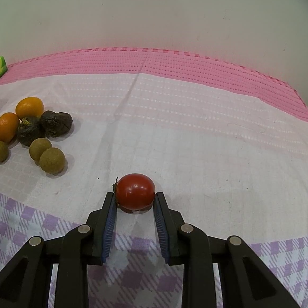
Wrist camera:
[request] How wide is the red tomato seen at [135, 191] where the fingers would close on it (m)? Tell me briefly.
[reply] The breadth of the red tomato seen at [135, 191] is about 0.029 m.
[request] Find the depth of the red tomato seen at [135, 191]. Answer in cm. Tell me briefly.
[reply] The distance between the lens and the red tomato seen at [135, 191] is 11.0 cm.
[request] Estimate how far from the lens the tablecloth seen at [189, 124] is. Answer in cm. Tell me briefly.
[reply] From the viewpoint of this photo, the tablecloth seen at [189, 124] is 18.4 cm away.
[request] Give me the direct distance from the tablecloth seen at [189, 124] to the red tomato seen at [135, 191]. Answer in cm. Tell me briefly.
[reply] From the tablecloth seen at [189, 124] to the red tomato seen at [135, 191] it is 11.5 cm.
